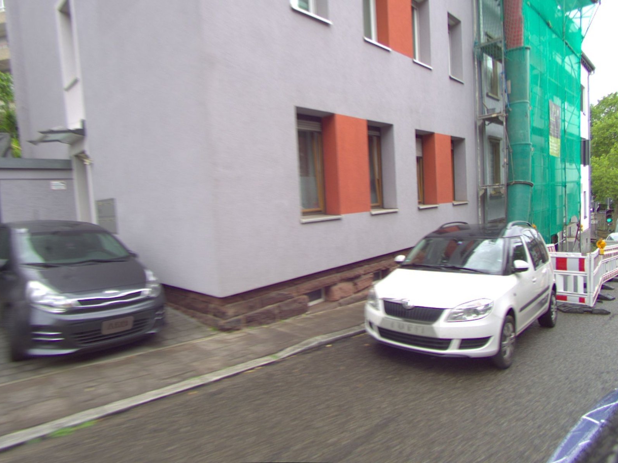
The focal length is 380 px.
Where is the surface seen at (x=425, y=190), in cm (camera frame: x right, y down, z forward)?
(302, -104, 1016)

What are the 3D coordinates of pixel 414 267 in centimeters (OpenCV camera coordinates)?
(139, 46, 517)

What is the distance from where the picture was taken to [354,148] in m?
7.31

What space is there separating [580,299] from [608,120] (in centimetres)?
6196

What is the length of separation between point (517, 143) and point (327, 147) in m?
6.91

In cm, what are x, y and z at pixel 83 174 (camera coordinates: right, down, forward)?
(-555, -134, 911)

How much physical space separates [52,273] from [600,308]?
353 inches

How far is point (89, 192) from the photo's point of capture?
27.8 feet

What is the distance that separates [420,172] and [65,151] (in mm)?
9170

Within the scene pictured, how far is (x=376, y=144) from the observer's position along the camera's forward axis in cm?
877

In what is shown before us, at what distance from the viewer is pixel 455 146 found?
1152cm

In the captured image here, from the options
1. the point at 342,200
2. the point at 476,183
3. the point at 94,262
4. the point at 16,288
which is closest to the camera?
the point at 16,288

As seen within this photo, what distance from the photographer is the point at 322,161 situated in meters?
7.18

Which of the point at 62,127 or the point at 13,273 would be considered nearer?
the point at 13,273

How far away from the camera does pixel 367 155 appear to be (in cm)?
886

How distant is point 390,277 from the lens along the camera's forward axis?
5033mm

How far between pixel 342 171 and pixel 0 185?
751cm

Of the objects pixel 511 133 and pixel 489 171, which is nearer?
pixel 511 133

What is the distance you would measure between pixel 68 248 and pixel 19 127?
8905mm

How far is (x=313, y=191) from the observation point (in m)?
7.45

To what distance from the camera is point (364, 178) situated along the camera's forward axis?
7.54m

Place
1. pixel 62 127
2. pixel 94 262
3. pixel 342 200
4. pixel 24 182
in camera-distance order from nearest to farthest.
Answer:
pixel 94 262 < pixel 342 200 < pixel 24 182 < pixel 62 127
